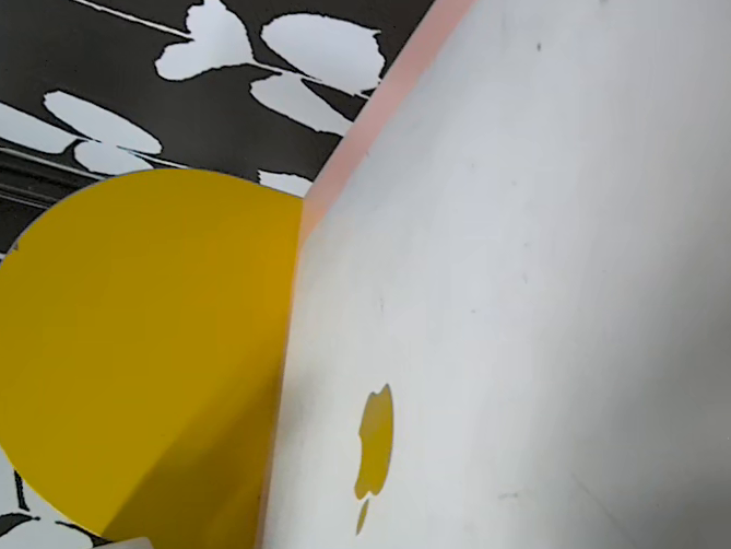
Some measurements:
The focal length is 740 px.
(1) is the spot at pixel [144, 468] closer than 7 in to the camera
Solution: nope
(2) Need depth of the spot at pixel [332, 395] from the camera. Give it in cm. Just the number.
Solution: 29.3
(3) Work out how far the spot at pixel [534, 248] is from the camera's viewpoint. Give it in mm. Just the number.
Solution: 152
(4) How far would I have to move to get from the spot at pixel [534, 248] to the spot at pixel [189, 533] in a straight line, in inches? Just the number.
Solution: 12.9
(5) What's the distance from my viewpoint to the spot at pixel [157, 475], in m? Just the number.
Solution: 0.428
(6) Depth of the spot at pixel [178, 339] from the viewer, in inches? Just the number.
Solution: 17.7
